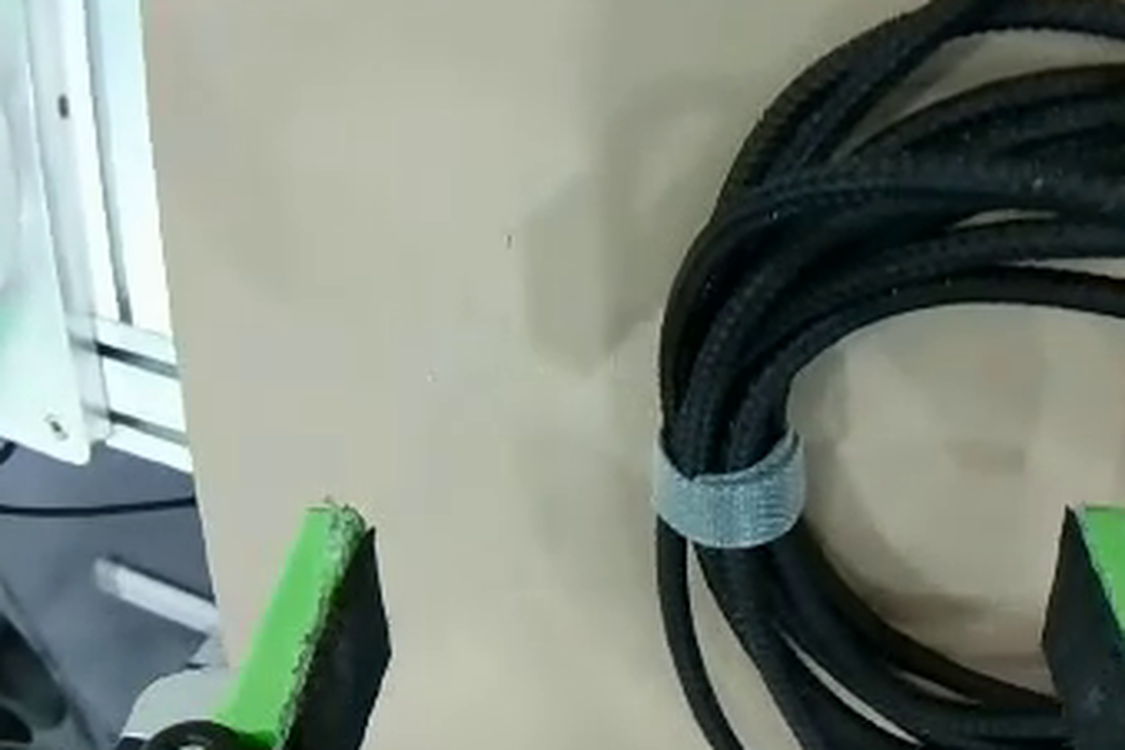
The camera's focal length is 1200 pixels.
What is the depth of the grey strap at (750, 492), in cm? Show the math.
Physical size ≈ 1.9 cm
Edges: (654, 502), (803, 487)
Size in the image = √((803 − 654)² + (502 − 487)²) = 150 px
Depth = focal length × physical size / size in the image = 1200 × 1.9 / 150 = 15.2 cm
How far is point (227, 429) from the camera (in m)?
0.193
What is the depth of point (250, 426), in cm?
19.1
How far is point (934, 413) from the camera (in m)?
0.157
